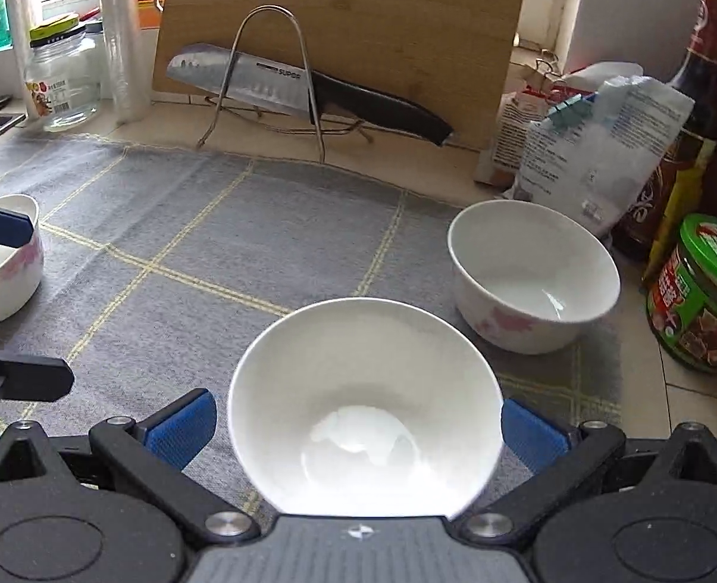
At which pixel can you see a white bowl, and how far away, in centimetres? [363, 402], 22.0 cm
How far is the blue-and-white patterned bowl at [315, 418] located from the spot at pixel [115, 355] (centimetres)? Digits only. Can't see any blue-and-white patterned bowl.
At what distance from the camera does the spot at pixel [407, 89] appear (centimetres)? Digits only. 34.4
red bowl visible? No.
